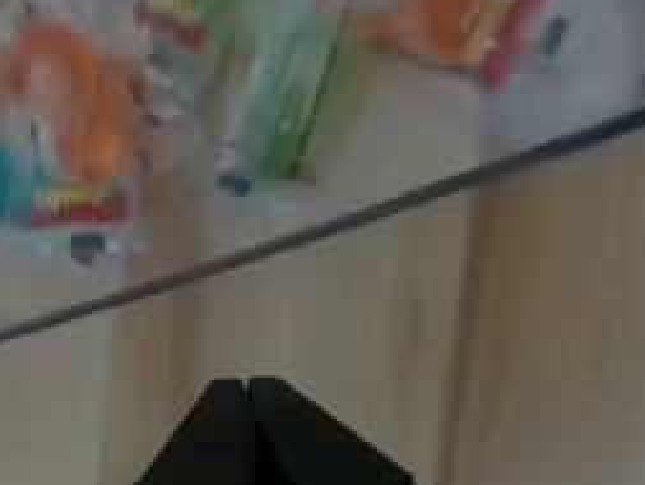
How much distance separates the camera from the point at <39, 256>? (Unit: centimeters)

23.8

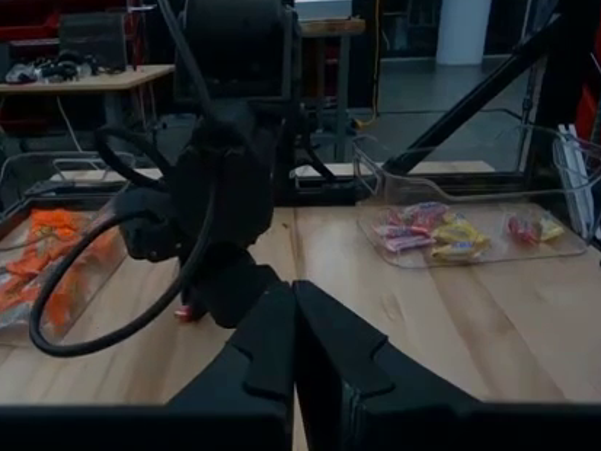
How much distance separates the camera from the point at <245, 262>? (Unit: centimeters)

34.5

